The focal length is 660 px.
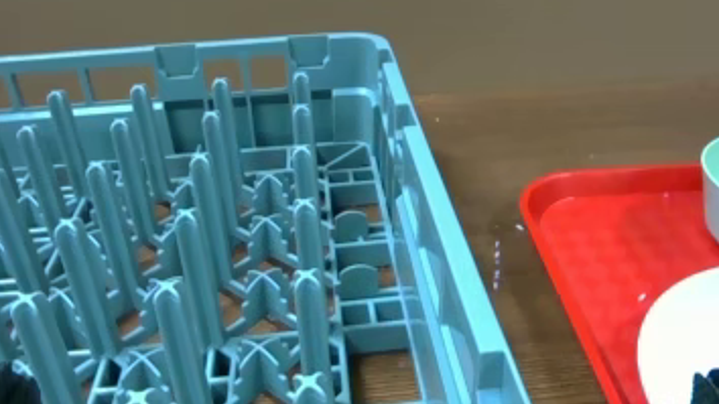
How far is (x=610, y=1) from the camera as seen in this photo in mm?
584

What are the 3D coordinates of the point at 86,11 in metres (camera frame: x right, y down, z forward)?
(-0.236, -0.165, 0.564)

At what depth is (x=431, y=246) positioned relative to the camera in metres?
0.257

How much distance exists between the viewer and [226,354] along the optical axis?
0.319m

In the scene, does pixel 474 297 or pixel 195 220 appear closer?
pixel 474 297

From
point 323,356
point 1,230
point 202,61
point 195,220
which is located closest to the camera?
point 323,356

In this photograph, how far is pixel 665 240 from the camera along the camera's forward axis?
0.406 meters

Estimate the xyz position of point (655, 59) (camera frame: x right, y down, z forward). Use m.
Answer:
(0.283, -0.136, 0.619)

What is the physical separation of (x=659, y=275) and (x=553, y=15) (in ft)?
0.979

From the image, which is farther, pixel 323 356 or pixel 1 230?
pixel 1 230

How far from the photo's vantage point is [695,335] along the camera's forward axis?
0.326 meters

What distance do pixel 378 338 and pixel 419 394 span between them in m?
0.037

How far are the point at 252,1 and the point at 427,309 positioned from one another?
391 mm

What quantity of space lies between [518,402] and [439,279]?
0.225 feet

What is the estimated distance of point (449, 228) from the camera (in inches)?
9.69

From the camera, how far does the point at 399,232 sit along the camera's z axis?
0.360m

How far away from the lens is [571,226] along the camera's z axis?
1.387 feet
